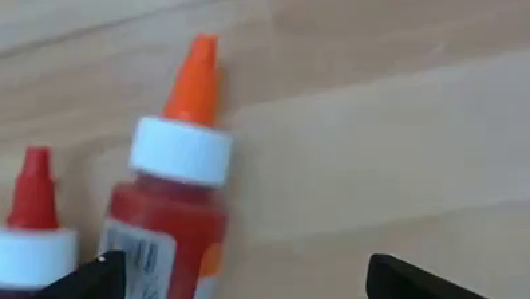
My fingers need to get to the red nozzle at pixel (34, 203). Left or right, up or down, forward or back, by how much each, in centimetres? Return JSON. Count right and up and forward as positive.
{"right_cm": -6.4, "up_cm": 0.8, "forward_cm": 2.6}
